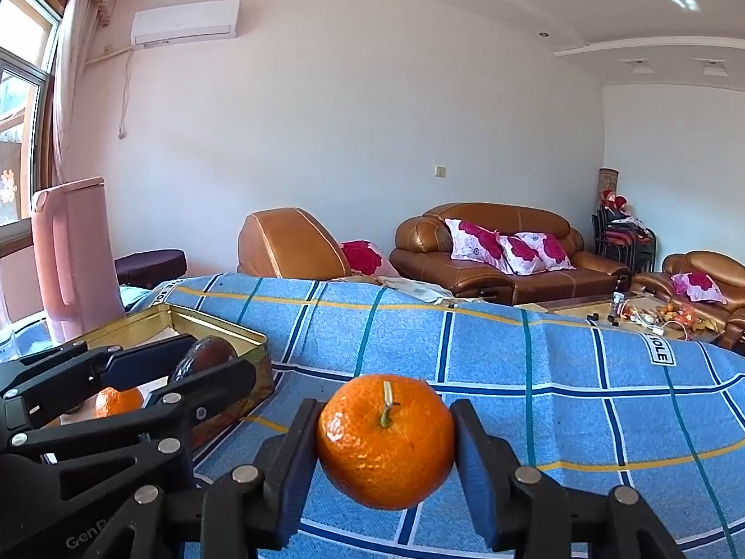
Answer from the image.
Input: the mandarin at column 387, row 440, width
(in meters) No need to be exact.
Output: ~0.04 meters.
Input: How far away does the mandarin at column 387, row 440 sit from the point where this was shot? (in meters) No need to be exact.
Output: ~0.09 meters.
